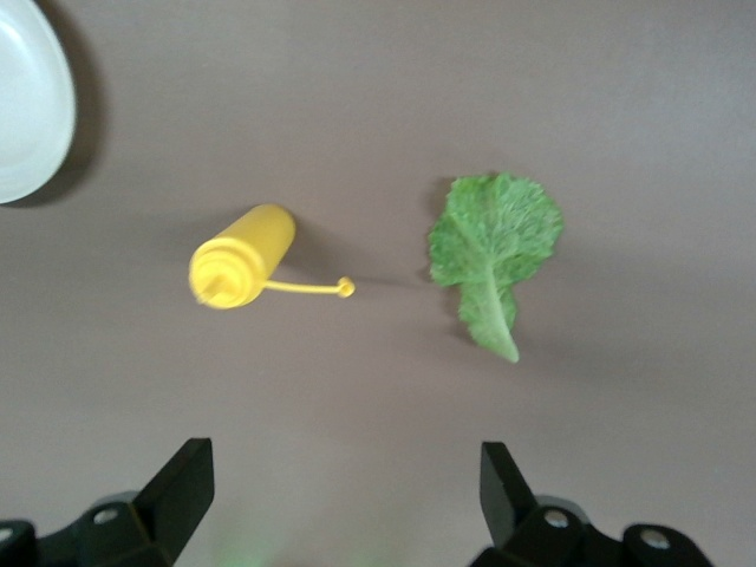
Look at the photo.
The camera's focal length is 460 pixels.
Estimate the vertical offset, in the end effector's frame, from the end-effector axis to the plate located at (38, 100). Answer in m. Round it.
up 0.19
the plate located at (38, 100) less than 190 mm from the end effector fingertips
No
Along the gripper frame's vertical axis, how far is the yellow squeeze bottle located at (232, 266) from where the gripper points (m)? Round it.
up 0.06
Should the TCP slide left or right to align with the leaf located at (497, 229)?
right
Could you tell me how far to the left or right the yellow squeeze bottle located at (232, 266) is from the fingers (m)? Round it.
left 0.08
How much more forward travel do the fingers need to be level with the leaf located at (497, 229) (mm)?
253
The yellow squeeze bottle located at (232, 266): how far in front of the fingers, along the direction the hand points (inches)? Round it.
5
